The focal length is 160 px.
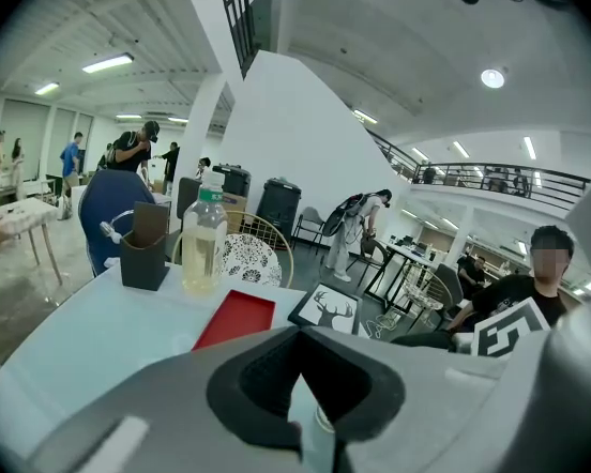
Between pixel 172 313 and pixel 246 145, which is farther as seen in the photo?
pixel 246 145

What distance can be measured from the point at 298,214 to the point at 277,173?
0.848m

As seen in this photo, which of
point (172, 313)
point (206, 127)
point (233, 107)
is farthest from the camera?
point (233, 107)

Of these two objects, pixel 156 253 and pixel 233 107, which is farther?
pixel 233 107

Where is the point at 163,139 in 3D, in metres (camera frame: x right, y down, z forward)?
(-3.929, -2.956, 3.675)

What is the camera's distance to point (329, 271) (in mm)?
2399

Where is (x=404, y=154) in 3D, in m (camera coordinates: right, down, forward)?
(3.591, -2.781, 4.505)

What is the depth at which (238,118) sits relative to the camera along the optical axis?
2.499 metres

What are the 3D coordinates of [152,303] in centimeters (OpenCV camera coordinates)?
(-26.3, 11.9, 22.5)

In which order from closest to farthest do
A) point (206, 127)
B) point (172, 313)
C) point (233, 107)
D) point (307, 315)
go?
point (172, 313), point (307, 315), point (206, 127), point (233, 107)

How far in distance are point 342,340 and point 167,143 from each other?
602.7 cm

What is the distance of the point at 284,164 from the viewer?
9.260 feet

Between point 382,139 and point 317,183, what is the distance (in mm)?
3297

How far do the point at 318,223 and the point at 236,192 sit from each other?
1590 millimetres

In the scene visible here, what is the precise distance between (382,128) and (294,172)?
15.720 ft

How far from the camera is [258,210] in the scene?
8.015ft

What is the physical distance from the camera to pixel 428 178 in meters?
4.380

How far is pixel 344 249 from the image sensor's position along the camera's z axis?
7.412 ft

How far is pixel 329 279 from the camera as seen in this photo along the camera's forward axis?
2.117 meters

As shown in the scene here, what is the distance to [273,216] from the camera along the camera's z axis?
94.77 inches

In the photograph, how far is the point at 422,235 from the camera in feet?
18.769

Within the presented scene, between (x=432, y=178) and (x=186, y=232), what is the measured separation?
6.471 m

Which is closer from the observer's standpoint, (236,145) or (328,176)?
(236,145)
